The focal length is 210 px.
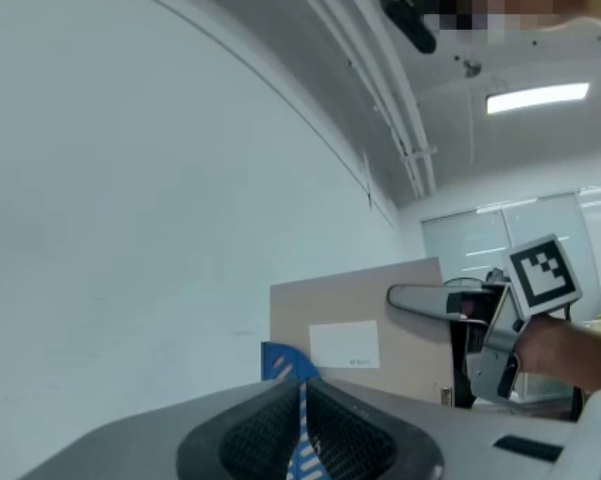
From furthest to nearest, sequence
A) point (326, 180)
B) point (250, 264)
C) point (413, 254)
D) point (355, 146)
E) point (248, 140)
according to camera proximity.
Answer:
point (413, 254), point (355, 146), point (326, 180), point (248, 140), point (250, 264)

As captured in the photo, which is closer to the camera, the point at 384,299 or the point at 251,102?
the point at 384,299

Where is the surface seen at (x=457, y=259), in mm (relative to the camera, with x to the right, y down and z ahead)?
(2041, 194, 2449)

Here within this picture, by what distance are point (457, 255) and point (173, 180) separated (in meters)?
3.091

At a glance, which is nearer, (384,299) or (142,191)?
(384,299)

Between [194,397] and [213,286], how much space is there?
278 millimetres

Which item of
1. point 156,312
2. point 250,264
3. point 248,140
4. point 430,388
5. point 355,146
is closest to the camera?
point 430,388

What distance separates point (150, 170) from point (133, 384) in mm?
472

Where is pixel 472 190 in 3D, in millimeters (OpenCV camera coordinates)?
(2343, -762, 2528)

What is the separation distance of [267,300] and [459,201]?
3.100m

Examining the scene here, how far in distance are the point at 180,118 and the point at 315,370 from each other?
2.281 feet

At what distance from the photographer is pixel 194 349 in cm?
42.7

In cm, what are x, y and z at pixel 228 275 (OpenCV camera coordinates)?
(-19.6, 9.4, 56.1)

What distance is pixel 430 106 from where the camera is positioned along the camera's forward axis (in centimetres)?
247.6

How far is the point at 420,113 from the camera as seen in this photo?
2.625 m

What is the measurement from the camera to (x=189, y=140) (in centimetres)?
54.9

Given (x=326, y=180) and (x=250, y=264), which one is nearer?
(x=250, y=264)

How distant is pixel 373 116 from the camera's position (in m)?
2.510

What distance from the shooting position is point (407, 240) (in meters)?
2.888

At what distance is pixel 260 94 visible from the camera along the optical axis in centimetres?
87.8

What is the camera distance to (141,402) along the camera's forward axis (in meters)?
0.290

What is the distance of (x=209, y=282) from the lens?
50.8 centimetres

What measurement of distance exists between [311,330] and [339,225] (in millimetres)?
1001
